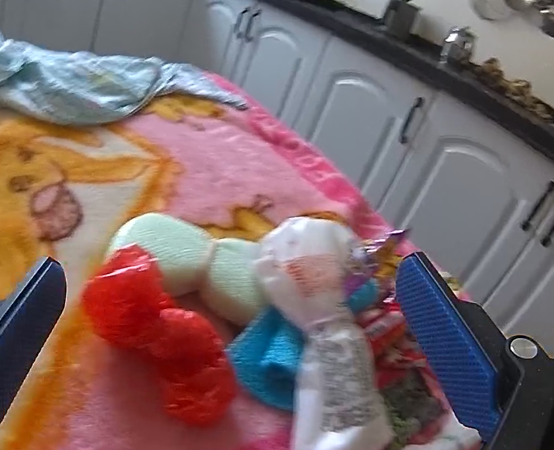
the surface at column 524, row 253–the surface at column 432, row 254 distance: 25.2cm
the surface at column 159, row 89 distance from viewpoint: 60.6cm
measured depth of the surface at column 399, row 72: 98.1cm
